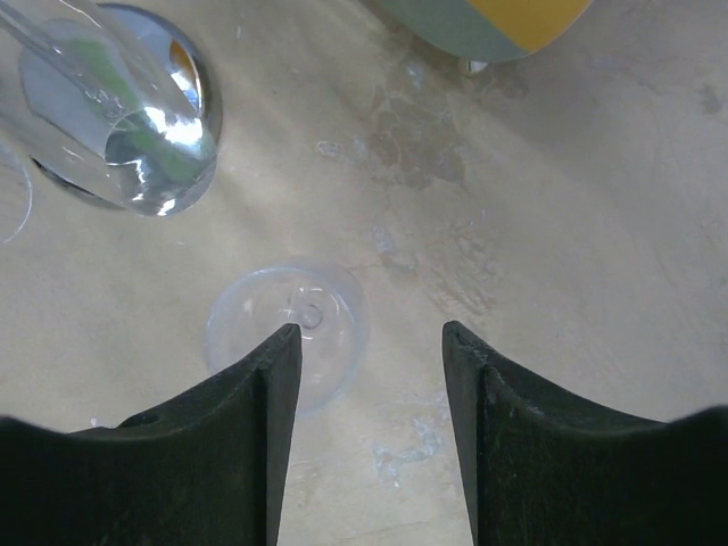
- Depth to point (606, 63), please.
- Roughly 35.1 cm.
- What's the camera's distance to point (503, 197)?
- The camera is 34.9 cm from point (503, 197).
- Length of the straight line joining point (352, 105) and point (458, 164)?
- About 9.5 cm, straight-line.
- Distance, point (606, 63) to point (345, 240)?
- Roughly 25.2 cm in a straight line.
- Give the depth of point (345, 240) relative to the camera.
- 34.6 cm, roughly.
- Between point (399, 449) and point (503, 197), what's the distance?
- The distance is about 21.4 cm.
